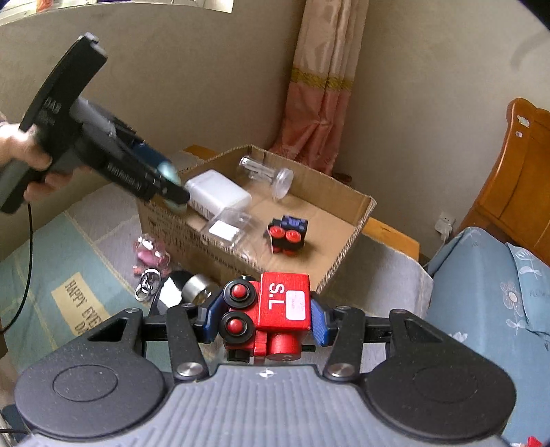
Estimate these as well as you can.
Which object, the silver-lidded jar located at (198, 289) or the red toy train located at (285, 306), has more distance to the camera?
The silver-lidded jar.

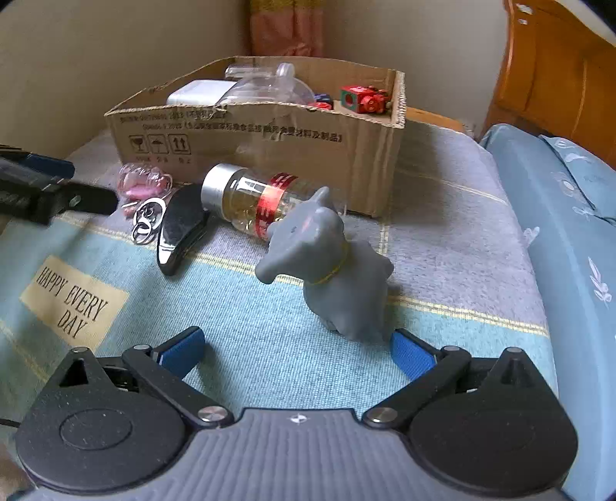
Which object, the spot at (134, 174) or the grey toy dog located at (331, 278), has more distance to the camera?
The spot at (134, 174).

